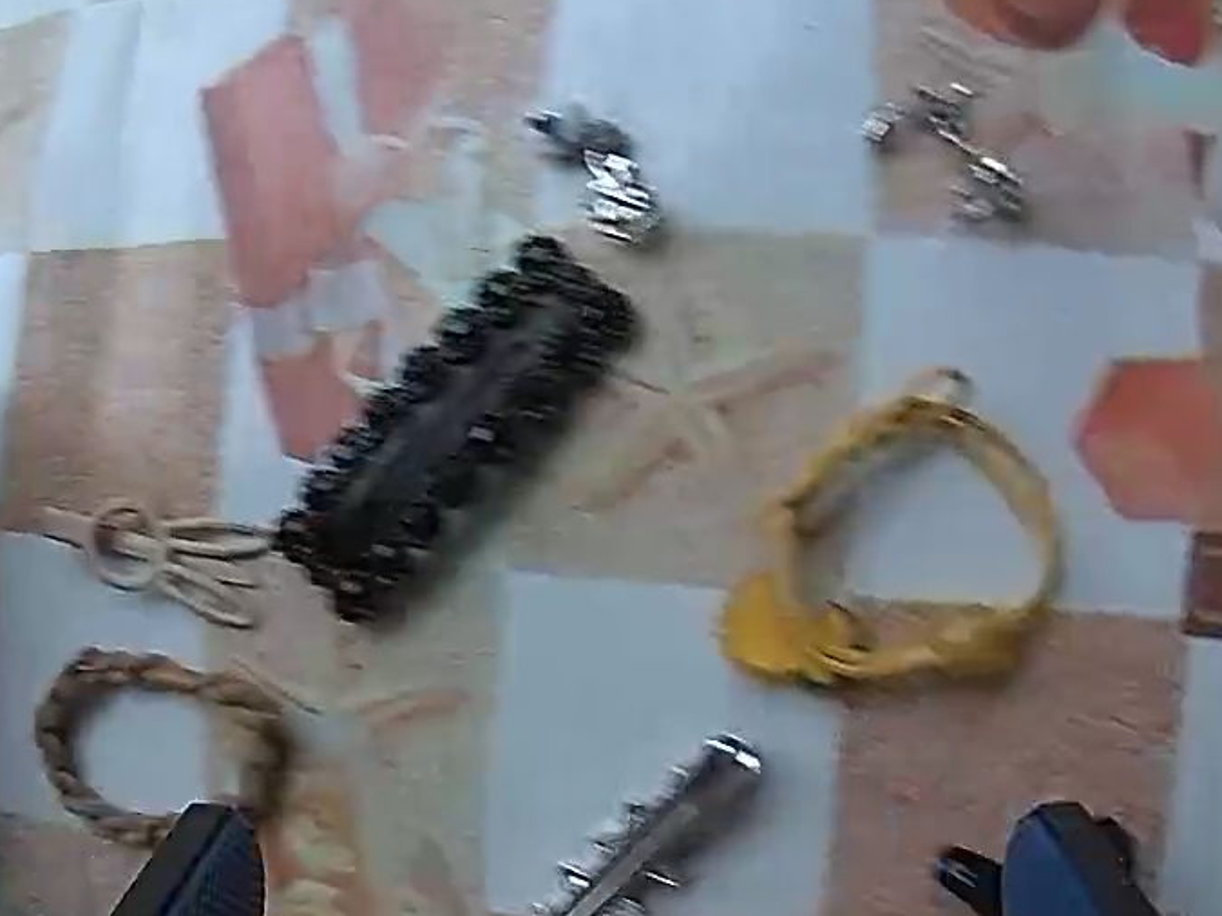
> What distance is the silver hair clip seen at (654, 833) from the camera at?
approx. 196 mm
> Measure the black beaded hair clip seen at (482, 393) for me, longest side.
approx. 79 mm
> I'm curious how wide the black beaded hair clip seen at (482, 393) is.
approx. 28 mm
